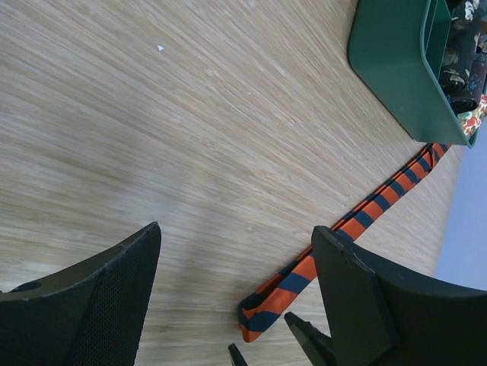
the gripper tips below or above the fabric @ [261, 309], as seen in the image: Above
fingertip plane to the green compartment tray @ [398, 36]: 21.9 centimetres
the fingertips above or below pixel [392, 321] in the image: Above
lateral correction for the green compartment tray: Right
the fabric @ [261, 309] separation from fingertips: 15.5 centimetres
